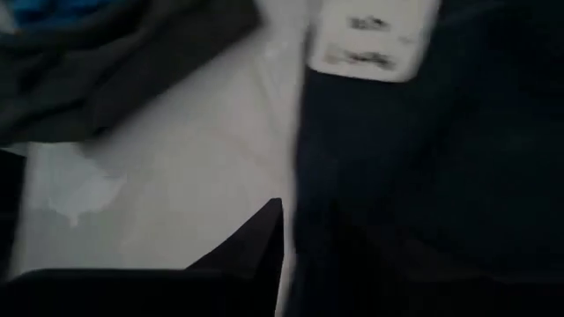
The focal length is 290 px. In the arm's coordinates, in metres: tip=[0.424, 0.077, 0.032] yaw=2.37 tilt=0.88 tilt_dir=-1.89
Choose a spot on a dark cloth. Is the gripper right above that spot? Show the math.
Dark cloth: at (85, 70)
Going straight down, the gripper lands at: (319, 213)
Error right in the picture ≈ -0.172 m
Error up in the picture ≈ 0.121 m
Picture right, in the arm's axes = (cos(yaw), sin(yaw)) = (cos(2.37), sin(2.37)) = (-0.717, 0.697)
Picture up, in the arm's axes = (-sin(yaw), cos(yaw)) = (-0.697, -0.717)
Move = error right × picture right + error up × picture up = -0.172 × (-0.717, 0.697) + 0.121 × (-0.697, -0.717) = (0.039, -0.207) m
Target = tip + move = (0.424, 0.077) + (0.039, -0.207) = (0.463, -0.130) m
Length of the move = √(0.039² + (-0.207)²) = 0.211 m
Lined up (within 0.02 m)? 0.211 ≥ 0.02, so no
